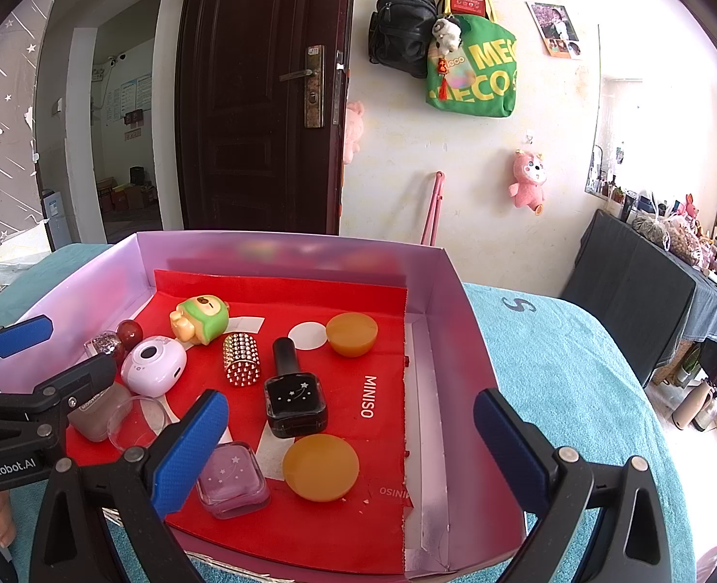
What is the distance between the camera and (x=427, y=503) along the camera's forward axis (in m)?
0.12

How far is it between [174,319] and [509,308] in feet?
1.02

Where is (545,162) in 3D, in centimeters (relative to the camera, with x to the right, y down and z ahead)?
(74.8, -52.3, 94.0)

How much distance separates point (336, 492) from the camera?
111 mm

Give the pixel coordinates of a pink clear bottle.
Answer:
(231, 478)

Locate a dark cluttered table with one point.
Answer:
(641, 279)

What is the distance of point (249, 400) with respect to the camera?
17.1 cm

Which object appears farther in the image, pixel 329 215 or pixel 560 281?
pixel 560 281

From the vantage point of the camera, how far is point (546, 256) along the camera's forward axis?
113.5 centimetres

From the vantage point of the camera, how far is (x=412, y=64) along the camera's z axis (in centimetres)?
75.8

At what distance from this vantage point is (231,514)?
10.3 cm

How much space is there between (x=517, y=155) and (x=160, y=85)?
1.56 m

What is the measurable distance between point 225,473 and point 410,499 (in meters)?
0.09

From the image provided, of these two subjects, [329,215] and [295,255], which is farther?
[329,215]

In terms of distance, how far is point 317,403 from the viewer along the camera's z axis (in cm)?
15.1

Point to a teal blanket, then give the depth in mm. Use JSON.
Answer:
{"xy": [567, 382], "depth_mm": 196}

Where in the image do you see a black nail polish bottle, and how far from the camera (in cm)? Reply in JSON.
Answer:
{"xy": [296, 397], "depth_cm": 15.3}

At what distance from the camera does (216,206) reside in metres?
1.06

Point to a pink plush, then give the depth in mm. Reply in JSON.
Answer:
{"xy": [527, 180], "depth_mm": 914}

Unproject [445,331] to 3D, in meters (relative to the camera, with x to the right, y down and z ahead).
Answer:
(0.059, 0.027, 0.195)

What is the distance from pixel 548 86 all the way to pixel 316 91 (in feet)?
2.94

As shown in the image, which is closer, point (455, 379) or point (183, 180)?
point (455, 379)
